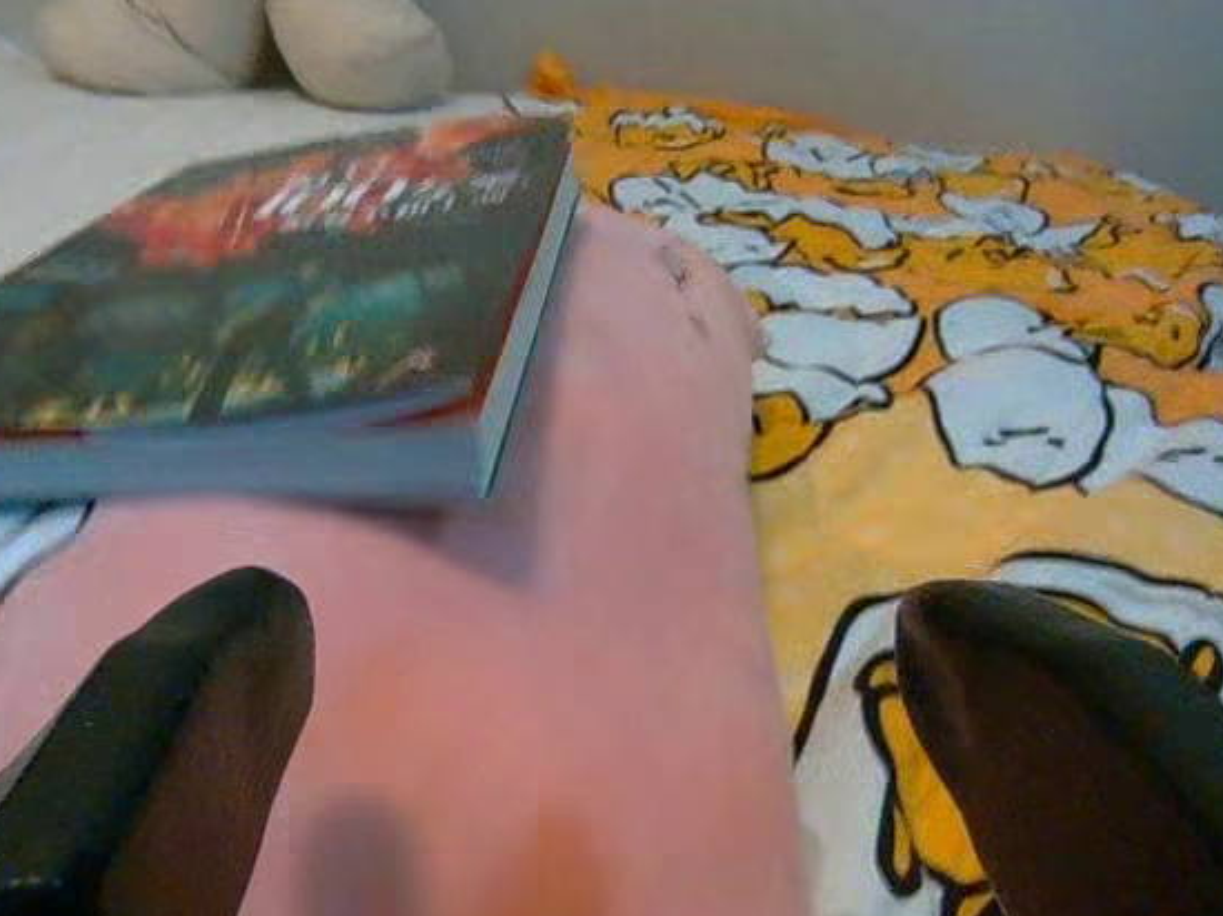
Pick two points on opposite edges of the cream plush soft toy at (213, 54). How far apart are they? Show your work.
Real size: about 45.4 cm
Endpoints: (45, 54), (448, 54)
Size in pixels = 448 - 45 = 403 px
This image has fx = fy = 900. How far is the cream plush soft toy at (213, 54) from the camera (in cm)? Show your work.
Distance = focal length * real size / size in pixels = 900 * 45.4 / 403 = 101.4 cm
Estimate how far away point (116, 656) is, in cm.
7.6
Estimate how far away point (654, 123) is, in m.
1.01
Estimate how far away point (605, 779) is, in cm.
14.9
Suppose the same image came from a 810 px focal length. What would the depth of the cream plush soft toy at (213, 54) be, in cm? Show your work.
Distance = focal length * real size / size in pixels = 810 * 45.4 / 403 = 91.3 cm
